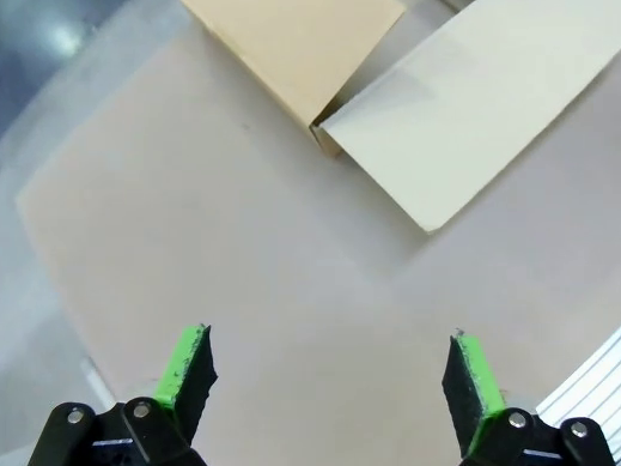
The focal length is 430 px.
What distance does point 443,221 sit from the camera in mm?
289

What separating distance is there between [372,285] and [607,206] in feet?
0.885

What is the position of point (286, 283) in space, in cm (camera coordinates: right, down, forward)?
(-2.4, 5.1, 43.7)

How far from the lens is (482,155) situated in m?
0.296

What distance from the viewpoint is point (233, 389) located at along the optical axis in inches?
17.13

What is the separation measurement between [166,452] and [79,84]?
1.823 m

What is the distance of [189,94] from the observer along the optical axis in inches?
18.97

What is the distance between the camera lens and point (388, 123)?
1.067 feet

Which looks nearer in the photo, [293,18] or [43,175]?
[293,18]

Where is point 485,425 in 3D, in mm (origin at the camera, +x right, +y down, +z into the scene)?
(46, 50, 99)

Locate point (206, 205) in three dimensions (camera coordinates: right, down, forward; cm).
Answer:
(-11.3, -3.0, 46.2)

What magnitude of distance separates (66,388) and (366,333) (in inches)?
60.64

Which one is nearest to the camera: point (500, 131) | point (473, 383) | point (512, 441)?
point (512, 441)

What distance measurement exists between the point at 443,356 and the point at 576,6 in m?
0.358

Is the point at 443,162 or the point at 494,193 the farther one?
the point at 494,193

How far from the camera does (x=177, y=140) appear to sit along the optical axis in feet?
1.567

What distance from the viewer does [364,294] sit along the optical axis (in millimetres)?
423

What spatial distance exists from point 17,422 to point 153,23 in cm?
180.1

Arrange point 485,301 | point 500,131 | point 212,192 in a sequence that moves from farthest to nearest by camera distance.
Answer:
point 212,192 → point 485,301 → point 500,131

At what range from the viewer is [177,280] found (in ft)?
1.505

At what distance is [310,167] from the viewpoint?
446mm

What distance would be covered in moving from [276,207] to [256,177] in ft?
0.131

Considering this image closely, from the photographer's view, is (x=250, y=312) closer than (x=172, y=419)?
No
